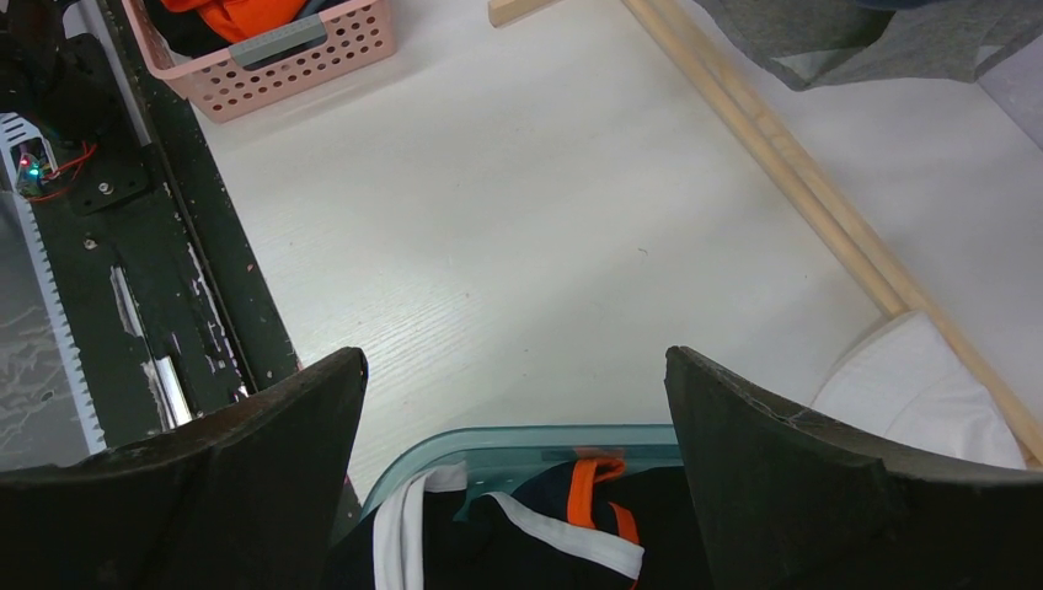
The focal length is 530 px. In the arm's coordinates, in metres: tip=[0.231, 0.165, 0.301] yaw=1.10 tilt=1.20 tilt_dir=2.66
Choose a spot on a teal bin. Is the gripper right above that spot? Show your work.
Teal bin: pixel (508, 454)
Spot straight below the gripper: (511, 423)
Gap right in the picture ≈ -0.003 m
Gap up in the picture ≈ -0.019 m
Picture right, in the arm's axes = (cos(yaw), sin(yaw)) = (cos(1.10), sin(1.10)) = (0.454, 0.891)
Picture up, in the arm's axes = (-sin(yaw), cos(yaw)) = (-0.891, 0.454)
Move = gap right · picture right + gap up · picture up = -0.003 · (0.454, 0.891) + (-0.019) · (-0.891, 0.454) = (0.016, -0.011) m
New position = tip + move = (0.231, 0.165) + (0.016, -0.011) = (0.247, 0.154) m
Length of the move = √(0.016² + (-0.011)²) = 0.019 m
Lined up (within 0.02 m)? 0.019 < 0.02, so yes
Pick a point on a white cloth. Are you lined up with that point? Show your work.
White cloth: pixel (903, 392)
Spot straight below the gripper: (511, 423)
Gap right in the picture ≈ 0.303 m
Gap up in the picture ≈ 0.024 m
Picture right, in the arm's axes = (cos(yaw), sin(yaw)) = (cos(1.10), sin(1.10)) = (0.454, 0.891)
Picture up, in the arm's axes = (-sin(yaw), cos(yaw)) = (-0.891, 0.454)
Move = gap right · picture right + gap up · picture up = 0.303 · (0.454, 0.891) + 0.024 · (-0.891, 0.454) = (0.116, 0.281) m
New position = tip + move = (0.231, 0.165) + (0.116, 0.281) = (0.347, 0.446) m
Length of the move = √(0.116² + 0.281²) = 0.304 m
Lined up (within 0.02 m)? 0.304 ≥ 0.02, so no
